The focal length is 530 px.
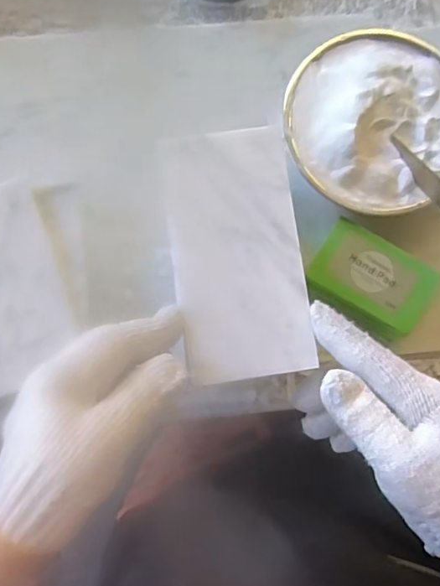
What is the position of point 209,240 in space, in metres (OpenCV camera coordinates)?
(-0.006, -0.031, 0.327)

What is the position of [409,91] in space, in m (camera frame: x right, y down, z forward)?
(0.151, -0.157, 0.439)

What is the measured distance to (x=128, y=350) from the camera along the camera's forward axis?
0.944 ft

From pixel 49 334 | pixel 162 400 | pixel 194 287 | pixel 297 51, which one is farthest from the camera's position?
pixel 297 51

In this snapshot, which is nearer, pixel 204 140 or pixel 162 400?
pixel 162 400

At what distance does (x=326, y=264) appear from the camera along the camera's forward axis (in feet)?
1.42

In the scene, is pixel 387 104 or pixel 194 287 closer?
pixel 194 287

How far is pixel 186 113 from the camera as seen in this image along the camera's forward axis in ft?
1.52

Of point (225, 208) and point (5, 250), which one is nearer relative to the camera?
point (225, 208)

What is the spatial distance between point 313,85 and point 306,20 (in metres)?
0.10

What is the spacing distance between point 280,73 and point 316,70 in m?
0.05

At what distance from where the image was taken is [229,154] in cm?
33.4

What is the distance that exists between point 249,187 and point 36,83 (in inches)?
9.70

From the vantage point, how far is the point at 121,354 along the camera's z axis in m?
0.28

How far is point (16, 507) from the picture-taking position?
248 mm

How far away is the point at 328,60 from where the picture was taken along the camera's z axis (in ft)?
1.44

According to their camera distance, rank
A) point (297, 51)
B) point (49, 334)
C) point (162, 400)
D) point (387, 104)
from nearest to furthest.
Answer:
point (162, 400) < point (49, 334) < point (387, 104) < point (297, 51)

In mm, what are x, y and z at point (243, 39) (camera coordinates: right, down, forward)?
(21, -216, 487)

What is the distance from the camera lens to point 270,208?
0.33m

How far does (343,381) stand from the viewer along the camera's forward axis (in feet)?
0.94

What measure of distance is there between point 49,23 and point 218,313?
34.2cm

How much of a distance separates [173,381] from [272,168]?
5.72 inches

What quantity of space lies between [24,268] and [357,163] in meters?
0.27
